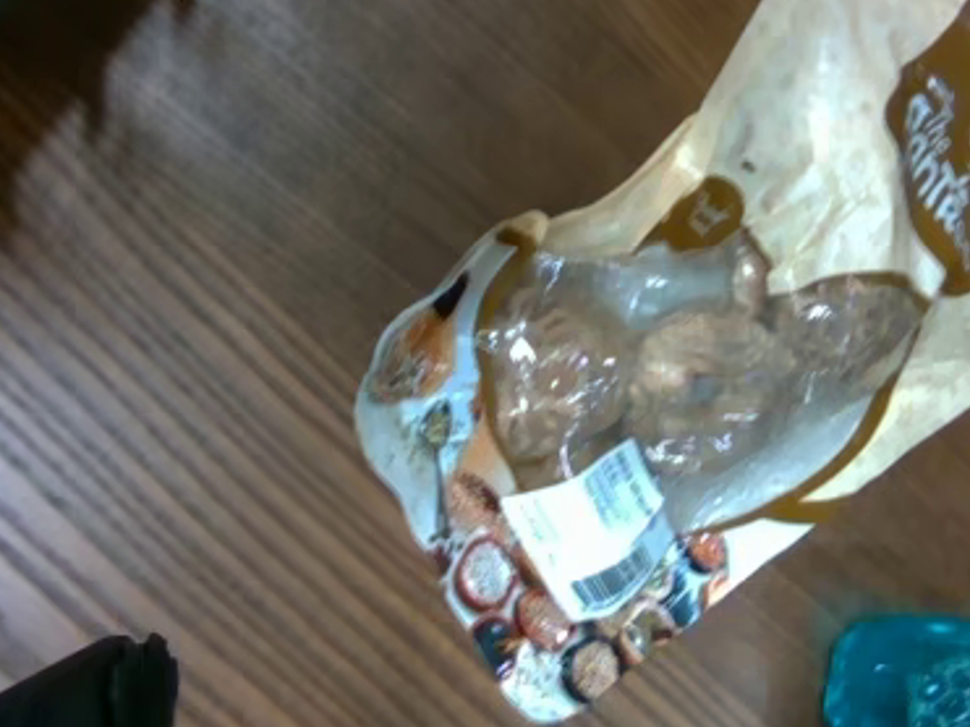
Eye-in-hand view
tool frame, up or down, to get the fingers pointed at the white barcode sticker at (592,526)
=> down
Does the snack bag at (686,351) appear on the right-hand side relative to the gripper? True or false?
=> true
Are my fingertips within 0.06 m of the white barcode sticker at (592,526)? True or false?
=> false
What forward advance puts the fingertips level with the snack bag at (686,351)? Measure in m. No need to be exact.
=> approximately 0.13 m
